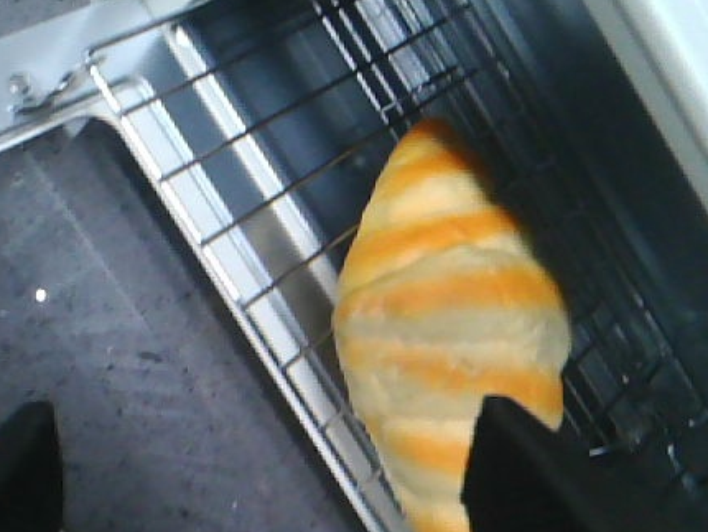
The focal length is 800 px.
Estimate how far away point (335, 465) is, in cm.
26.5
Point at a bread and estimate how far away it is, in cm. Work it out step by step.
Position in the image: (450, 315)
Edges: (355, 406), (564, 308)
Span in pixels = √((564 − 355)² + (406 − 308)²) = 231 px
Physical span ≈ 6.9 cm
Distance = focal length × physical span ÷ span in pixels = 800 × 6.9 ÷ 231 = 23.9 cm
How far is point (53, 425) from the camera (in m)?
0.10
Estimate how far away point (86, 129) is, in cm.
29.0
